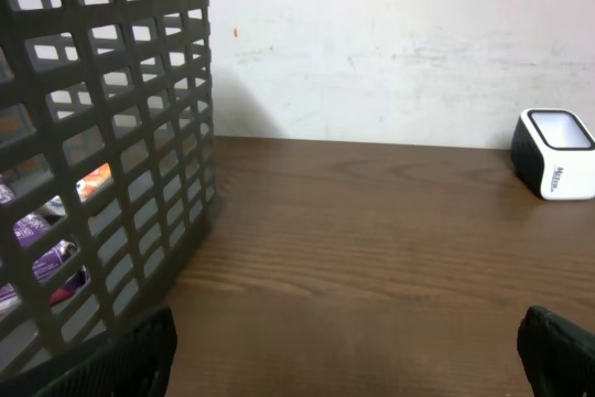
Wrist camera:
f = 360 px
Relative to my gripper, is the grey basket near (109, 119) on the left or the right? Pretty sure it's left.
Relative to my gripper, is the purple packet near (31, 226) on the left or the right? Pretty sure it's left.
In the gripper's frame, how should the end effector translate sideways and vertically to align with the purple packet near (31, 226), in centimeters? It's 23.1 cm to the left and 6.0 cm down in the gripper's frame.
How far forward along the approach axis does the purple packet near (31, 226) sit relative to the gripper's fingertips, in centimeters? About 15.3 cm along the axis.
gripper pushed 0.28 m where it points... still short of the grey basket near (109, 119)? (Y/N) N.
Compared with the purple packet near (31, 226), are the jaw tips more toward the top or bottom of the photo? The jaw tips are closer to the bottom edge than the purple packet near (31, 226).
